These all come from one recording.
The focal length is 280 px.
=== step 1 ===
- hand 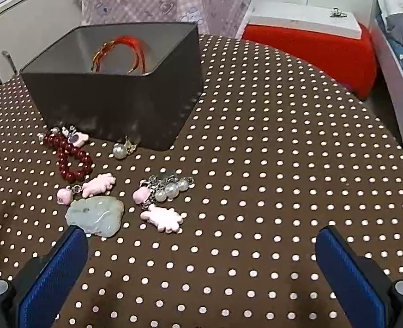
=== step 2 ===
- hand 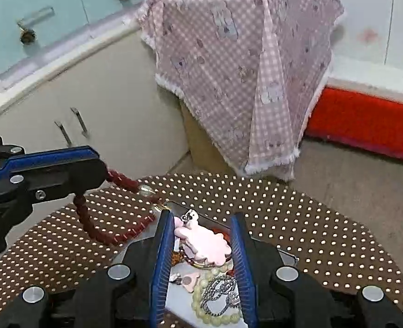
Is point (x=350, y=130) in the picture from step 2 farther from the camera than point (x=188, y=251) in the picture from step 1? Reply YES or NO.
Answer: YES
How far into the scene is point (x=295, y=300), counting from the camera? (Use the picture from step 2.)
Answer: 0.069m
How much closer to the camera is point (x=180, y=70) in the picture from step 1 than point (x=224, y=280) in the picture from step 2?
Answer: 0.051m
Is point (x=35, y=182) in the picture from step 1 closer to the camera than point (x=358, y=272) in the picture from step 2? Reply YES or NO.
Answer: YES
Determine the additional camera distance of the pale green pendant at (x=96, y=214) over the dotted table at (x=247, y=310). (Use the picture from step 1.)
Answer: 0.040m
